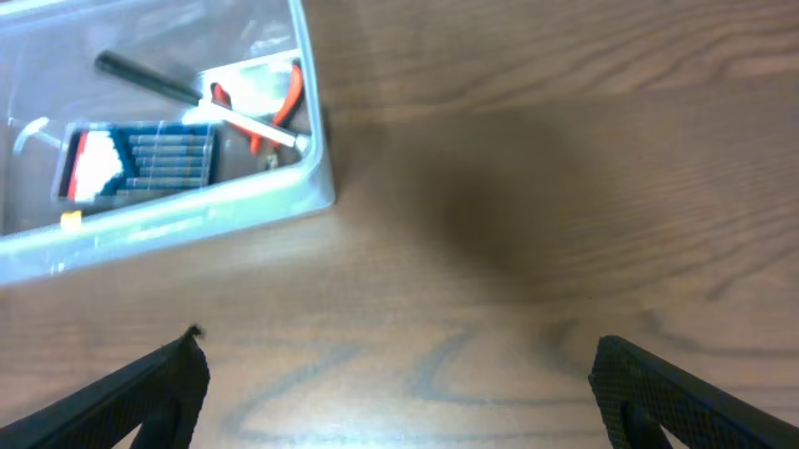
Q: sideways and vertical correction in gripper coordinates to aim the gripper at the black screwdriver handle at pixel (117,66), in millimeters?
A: left: 217 millimeters, up: 52 millimeters
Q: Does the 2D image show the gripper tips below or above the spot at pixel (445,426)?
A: above
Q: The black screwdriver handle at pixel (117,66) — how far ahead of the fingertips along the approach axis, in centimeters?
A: 25.9 centimeters
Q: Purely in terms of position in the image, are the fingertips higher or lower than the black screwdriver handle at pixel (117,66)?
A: lower
